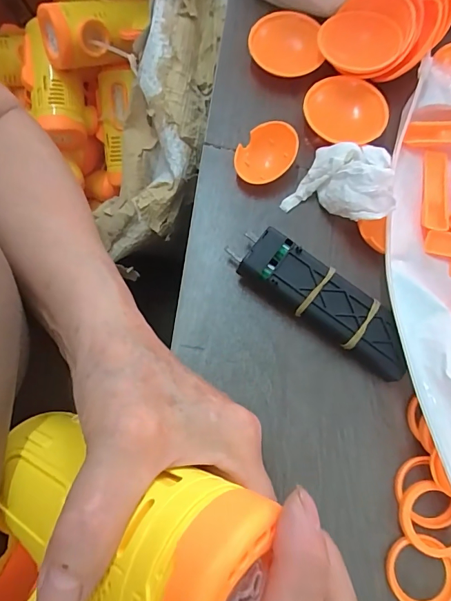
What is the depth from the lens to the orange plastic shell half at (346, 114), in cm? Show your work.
Edge pixels: (302, 111), (389, 111)
Actual size parallel to the image plane ≈ 5.8 cm
Apparent size = 389 - 302 = 87 px
Focal length ≈ 410 px
Distance = focal length * actual size / apparent size = 410 * 5.8 / 87 = 27.3 cm
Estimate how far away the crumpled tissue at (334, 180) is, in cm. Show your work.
Edge pixels: (280, 203), (394, 203)
Actual size parallel to the image plane ≈ 7.0 cm
Apparent size = 394 - 280 = 114 px
Distance = focal length * actual size / apparent size = 410 * 7.0 / 114 = 25.2 cm
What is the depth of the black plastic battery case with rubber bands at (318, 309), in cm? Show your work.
Edge pixels: (226, 249), (404, 375)
Actual size parallel to the image plane ≈ 12.7 cm
Apparent size = sqrt((404 - 226)^2 + (375 - 249)^2) = 218 px
Distance = focal length * actual size / apparent size = 410 * 12.7 / 218 = 23.9 cm
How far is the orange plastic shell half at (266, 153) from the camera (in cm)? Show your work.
Edge pixels: (234, 152), (297, 152)
Actual size parallel to the image plane ≈ 4.1 cm
Apparent size = 297 - 234 = 63 px
Distance = focal length * actual size / apparent size = 410 * 4.1 / 63 = 26.7 cm
